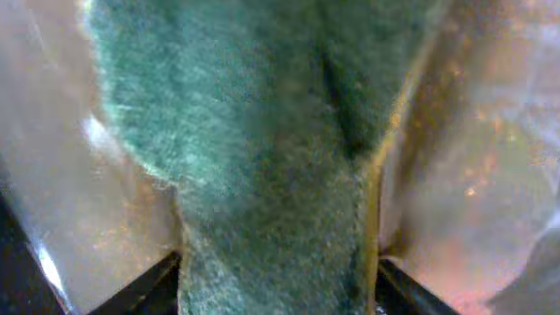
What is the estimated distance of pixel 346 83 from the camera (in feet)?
0.231

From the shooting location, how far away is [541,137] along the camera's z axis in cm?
7.3

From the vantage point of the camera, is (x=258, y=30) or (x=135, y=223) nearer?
(x=258, y=30)

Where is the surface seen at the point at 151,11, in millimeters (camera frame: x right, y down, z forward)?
(-27, -31, 66)

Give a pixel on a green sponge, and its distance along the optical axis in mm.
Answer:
(268,124), 73 mm

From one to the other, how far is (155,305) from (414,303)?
57 millimetres

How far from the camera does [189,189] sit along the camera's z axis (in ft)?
0.263

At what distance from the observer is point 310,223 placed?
78 mm

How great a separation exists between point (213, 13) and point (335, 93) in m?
0.031

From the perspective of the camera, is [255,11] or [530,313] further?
[530,313]

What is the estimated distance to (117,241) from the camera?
95mm

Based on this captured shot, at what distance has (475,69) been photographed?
69mm

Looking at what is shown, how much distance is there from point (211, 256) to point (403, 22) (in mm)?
70

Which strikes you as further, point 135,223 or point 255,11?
point 135,223

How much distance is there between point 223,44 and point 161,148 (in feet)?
0.100

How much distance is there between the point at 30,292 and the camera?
0.324 feet

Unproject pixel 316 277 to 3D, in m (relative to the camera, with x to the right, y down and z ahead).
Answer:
(0.009, 0.030, 0.080)

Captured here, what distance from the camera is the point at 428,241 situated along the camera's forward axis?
9.0cm
